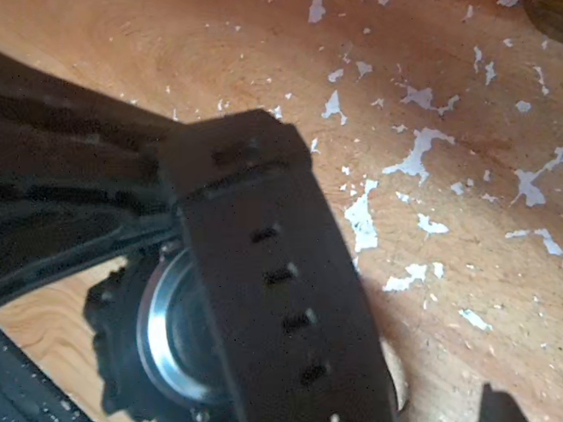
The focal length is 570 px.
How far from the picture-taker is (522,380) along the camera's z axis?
0.238 m

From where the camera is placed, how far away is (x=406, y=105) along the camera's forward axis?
0.271 metres

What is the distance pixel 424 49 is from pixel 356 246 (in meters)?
0.095

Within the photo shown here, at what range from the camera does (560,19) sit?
22.6cm

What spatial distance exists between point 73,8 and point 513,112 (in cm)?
27.8

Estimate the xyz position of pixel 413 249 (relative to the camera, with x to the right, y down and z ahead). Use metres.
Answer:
(0.062, 0.015, 0.264)

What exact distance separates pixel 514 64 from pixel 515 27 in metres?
0.017

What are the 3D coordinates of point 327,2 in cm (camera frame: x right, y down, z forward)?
(2.5, -10.4, 29.5)

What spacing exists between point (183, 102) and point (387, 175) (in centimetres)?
12.6

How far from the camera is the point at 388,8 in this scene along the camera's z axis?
10.98 inches

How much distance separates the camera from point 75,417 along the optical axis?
342 millimetres

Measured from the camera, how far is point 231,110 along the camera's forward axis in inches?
12.40

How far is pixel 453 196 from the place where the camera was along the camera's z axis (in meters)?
0.257

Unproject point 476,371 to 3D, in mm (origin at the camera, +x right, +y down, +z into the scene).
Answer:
(84, 62, 247)

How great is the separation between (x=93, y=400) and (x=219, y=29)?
191 millimetres

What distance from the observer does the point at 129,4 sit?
355mm

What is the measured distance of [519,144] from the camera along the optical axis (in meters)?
0.245
